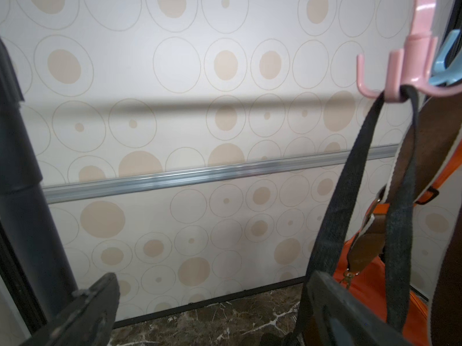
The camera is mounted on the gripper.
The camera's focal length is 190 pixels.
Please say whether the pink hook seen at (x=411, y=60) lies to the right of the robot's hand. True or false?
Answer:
true
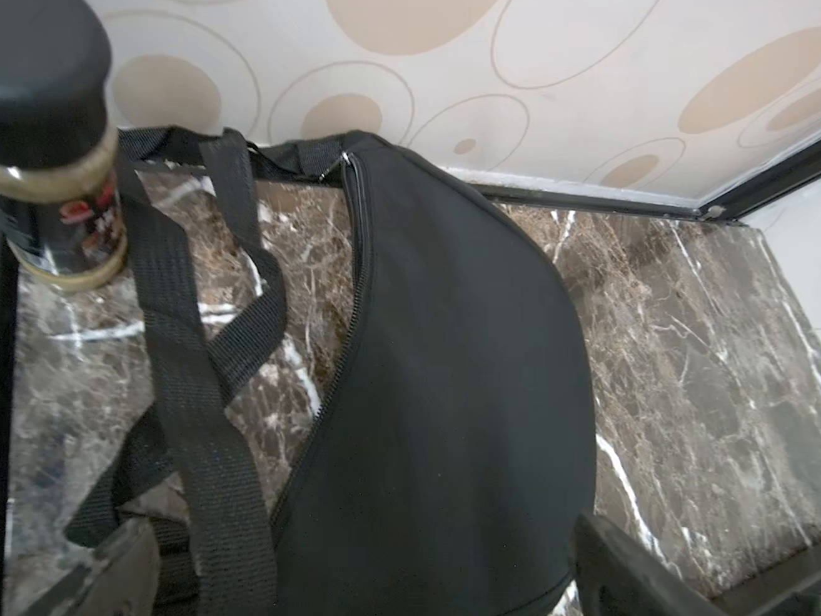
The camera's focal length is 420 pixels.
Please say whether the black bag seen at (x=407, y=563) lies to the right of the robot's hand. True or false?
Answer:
true
